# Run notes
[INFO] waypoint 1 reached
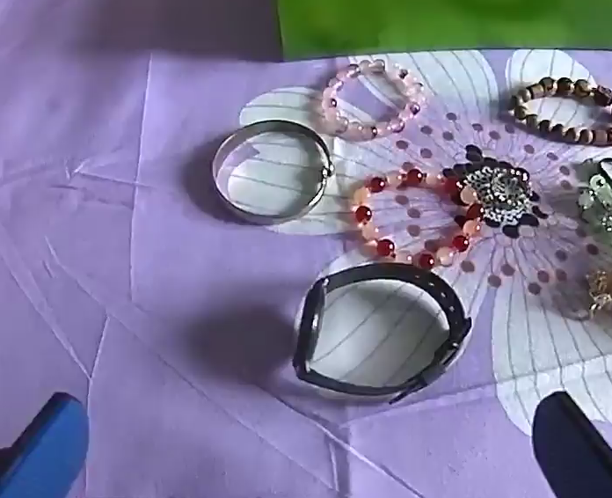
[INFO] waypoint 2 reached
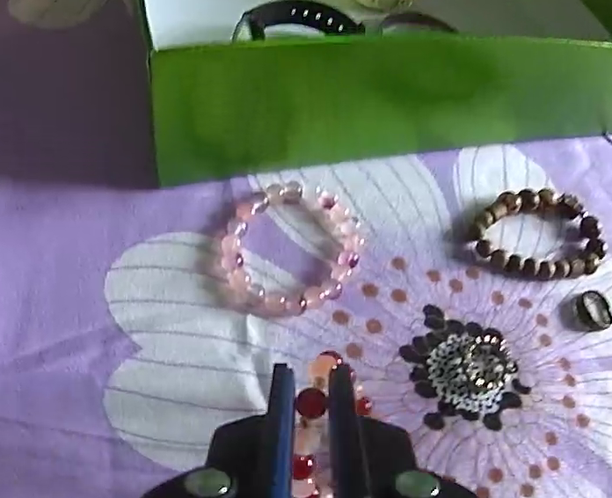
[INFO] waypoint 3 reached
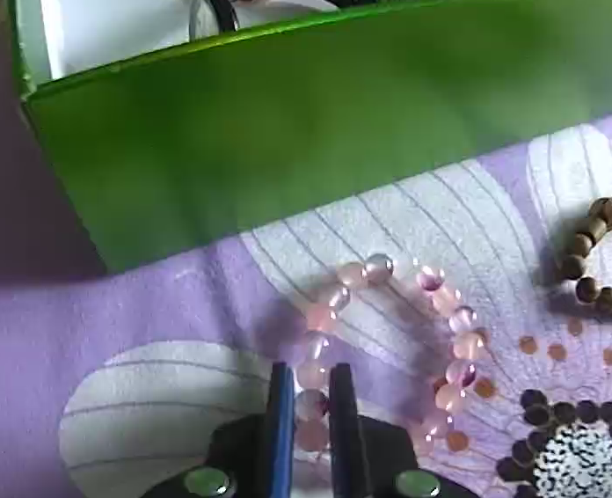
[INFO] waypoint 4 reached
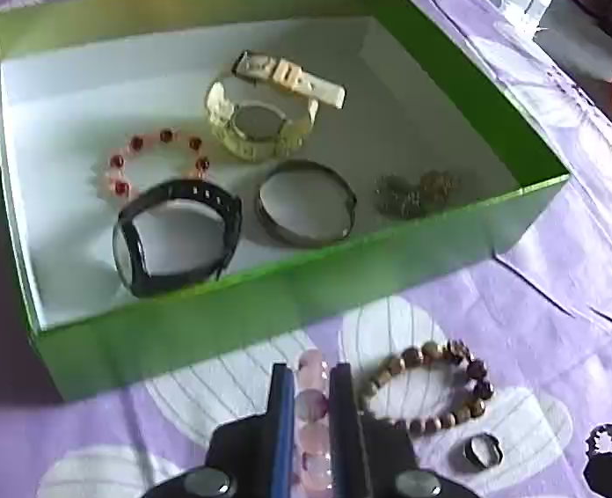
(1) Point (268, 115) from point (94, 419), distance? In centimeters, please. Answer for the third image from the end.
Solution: 12
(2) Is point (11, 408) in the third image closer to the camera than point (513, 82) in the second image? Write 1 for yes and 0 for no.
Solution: 1
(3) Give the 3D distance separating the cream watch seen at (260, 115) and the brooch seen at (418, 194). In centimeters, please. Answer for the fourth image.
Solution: 11
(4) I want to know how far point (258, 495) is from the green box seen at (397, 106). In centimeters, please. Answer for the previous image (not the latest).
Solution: 9
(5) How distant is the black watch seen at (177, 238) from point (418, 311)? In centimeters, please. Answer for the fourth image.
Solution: 13
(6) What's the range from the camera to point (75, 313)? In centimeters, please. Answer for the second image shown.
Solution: 18
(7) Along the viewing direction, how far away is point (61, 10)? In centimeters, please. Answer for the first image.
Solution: 35
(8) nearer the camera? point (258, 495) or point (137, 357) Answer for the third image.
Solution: point (258, 495)
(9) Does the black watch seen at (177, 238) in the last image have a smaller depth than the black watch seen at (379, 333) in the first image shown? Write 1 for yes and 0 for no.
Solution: 0
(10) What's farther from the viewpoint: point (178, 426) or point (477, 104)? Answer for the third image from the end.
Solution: point (477, 104)
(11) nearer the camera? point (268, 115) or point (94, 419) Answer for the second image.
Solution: point (94, 419)
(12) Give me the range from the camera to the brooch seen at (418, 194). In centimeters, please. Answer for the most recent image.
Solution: 32
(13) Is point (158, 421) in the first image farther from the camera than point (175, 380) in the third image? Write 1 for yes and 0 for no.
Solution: 1
